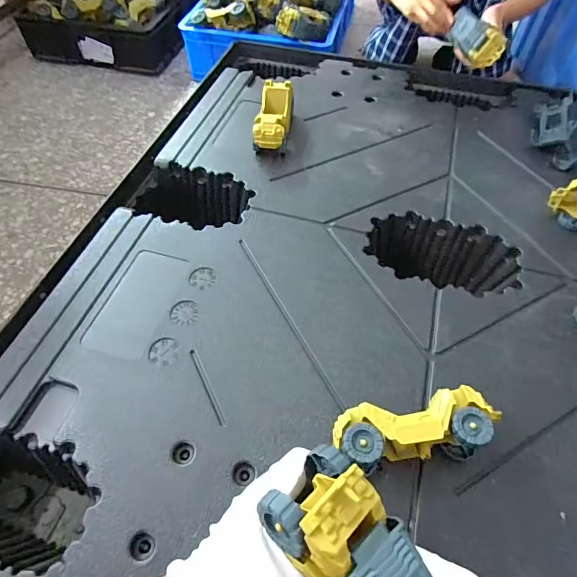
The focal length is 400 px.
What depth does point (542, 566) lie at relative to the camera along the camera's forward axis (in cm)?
37.6

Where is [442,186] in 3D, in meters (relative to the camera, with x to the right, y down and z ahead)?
(0.259, -0.171, 0.668)

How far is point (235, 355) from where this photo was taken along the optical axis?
19.61 inches

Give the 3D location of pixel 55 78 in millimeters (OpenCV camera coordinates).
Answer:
(-655, -590, 1115)

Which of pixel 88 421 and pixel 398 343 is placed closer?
pixel 88 421

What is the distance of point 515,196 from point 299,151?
37.6 centimetres

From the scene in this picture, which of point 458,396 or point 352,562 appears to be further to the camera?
point 458,396

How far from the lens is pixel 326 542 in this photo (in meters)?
0.220

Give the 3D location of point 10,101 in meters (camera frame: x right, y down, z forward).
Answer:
(-0.744, -0.501, 1.064)

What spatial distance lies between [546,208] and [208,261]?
54.7cm

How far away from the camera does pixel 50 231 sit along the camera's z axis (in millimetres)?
801

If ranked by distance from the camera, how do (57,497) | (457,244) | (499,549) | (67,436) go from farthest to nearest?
(457,244)
(57,497)
(67,436)
(499,549)

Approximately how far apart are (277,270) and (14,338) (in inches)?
13.93

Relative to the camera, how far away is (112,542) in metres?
0.386

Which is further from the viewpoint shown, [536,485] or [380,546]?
[536,485]

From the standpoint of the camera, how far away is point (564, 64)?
35.59 inches

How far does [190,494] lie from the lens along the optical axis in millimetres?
415

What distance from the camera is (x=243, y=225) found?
0.618m

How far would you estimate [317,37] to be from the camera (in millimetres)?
968

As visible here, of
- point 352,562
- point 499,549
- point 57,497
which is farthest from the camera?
point 57,497

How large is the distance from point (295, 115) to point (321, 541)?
74.8 centimetres

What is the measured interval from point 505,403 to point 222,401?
33.0 centimetres

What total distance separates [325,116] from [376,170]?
183mm
